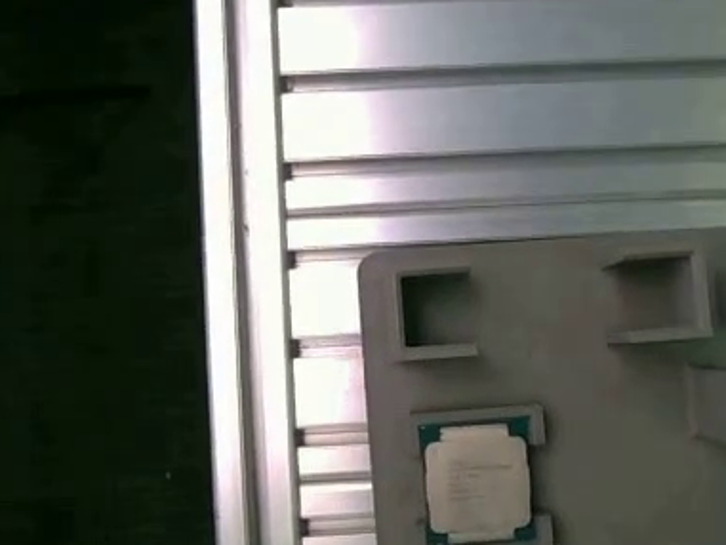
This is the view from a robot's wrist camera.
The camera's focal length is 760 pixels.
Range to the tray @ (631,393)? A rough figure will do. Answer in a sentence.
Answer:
The tray @ (631,393) sits about 32 cm away.
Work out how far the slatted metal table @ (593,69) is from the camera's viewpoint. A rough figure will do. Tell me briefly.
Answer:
Roughly 34 cm.
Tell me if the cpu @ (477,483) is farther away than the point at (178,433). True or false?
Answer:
False
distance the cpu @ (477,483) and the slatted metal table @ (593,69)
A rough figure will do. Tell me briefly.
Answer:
Roughly 19 cm in a straight line.
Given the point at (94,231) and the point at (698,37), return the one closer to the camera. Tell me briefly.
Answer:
The point at (698,37), by the look of it.
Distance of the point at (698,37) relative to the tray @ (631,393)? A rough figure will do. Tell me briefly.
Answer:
Somewhere around 17 cm.
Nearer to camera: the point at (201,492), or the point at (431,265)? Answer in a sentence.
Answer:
The point at (431,265) is in front.
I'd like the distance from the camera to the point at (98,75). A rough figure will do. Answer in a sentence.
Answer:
That's 122 cm.
